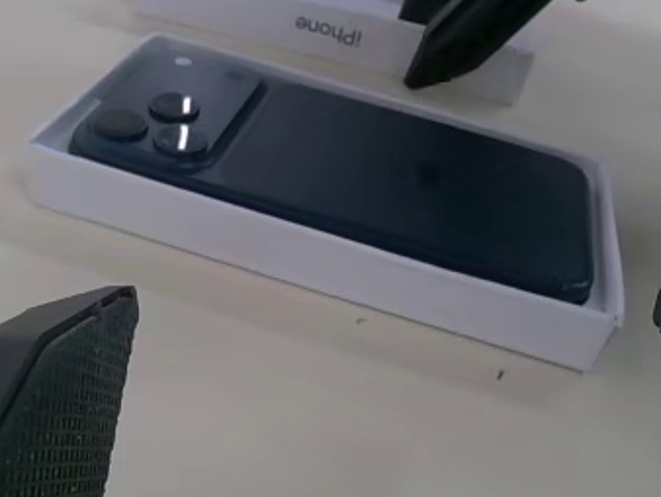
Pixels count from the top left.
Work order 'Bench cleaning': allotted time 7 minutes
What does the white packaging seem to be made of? Stiff white cardboard
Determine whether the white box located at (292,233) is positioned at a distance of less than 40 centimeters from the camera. Yes
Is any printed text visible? Yes, it's upside down.
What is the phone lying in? Box
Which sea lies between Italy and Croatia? The Adriatic Sea lies between Italy and Croatia.
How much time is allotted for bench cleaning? Bench cleaning is allotted 7 minutes.
